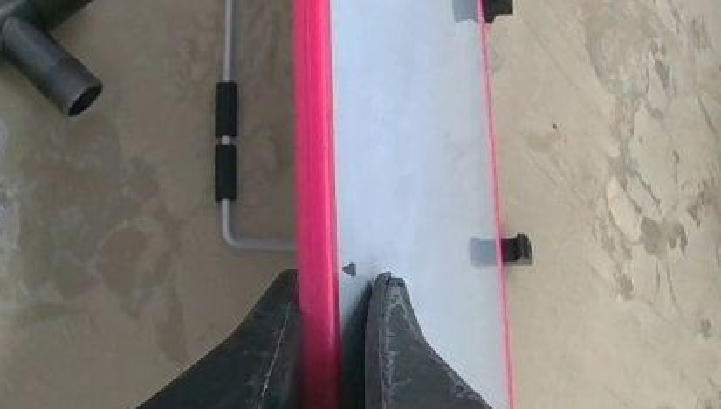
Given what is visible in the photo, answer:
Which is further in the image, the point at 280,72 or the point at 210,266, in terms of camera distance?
the point at 280,72

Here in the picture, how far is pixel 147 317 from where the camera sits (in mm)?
330

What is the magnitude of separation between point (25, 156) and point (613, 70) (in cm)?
38.1

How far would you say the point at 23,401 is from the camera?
0.301 metres

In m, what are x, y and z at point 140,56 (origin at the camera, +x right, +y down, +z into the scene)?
(-0.102, -0.069, 0.348)

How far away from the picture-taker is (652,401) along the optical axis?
474 millimetres

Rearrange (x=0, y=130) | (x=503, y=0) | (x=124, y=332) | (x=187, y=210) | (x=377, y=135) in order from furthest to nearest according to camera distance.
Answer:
(x=503, y=0) > (x=187, y=210) > (x=124, y=332) > (x=0, y=130) > (x=377, y=135)

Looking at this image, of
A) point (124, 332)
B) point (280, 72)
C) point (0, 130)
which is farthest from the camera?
point (280, 72)

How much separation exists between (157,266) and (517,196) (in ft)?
0.717

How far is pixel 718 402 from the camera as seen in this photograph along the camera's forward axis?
1.654 feet

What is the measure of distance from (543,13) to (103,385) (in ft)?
1.147

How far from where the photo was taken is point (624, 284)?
480mm

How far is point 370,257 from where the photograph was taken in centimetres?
14.1

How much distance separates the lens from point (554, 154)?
0.470 metres

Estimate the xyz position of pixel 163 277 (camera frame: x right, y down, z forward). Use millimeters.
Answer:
(-87, 32, 336)

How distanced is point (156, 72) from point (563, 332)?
0.273m

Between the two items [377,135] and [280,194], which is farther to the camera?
[280,194]

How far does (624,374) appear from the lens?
0.466 m

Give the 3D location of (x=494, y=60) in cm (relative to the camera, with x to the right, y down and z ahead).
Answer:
(8.3, -8.9, 45.9)

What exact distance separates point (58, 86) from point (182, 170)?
70 mm

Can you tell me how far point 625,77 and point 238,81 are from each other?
290mm

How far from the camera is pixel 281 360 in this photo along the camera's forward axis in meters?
0.101

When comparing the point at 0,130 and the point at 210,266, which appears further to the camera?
the point at 210,266
